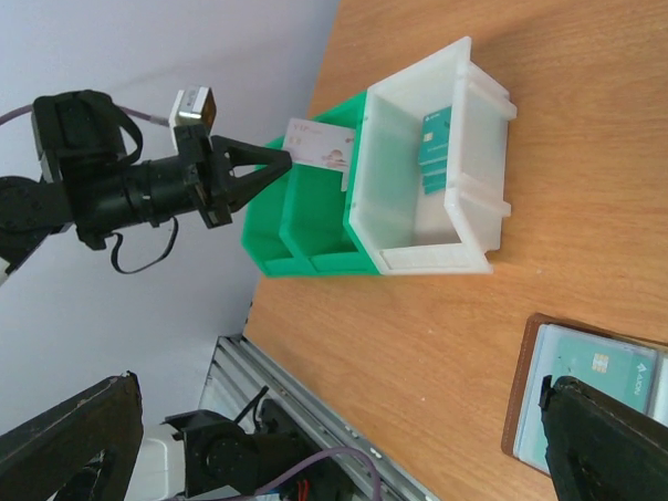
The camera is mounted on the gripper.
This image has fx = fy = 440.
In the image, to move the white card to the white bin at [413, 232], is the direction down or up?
down
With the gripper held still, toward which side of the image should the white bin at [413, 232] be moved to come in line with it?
left
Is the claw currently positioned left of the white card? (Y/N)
N
